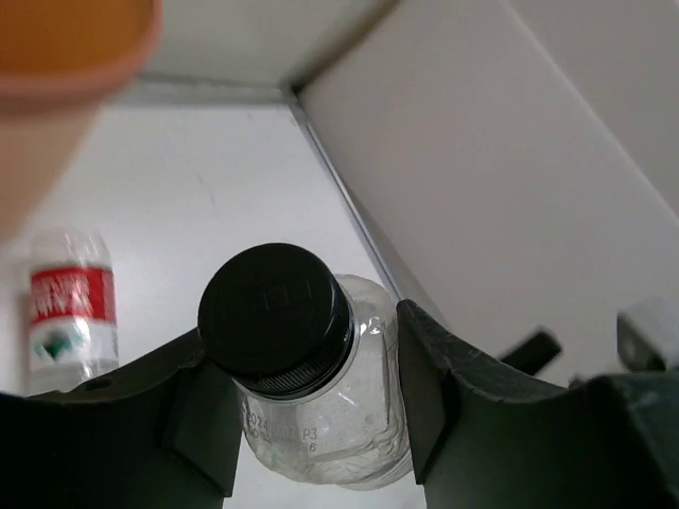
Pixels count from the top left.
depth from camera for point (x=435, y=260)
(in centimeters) The depth is 79.5 cm.
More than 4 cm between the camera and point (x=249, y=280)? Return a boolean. true
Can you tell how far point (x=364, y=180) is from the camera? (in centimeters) Looks like 82.7 cm.
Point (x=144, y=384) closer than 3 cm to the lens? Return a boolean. false
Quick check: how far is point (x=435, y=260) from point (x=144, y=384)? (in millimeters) My estimate is 753 mm.
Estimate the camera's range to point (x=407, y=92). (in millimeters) It's 736 mm away.
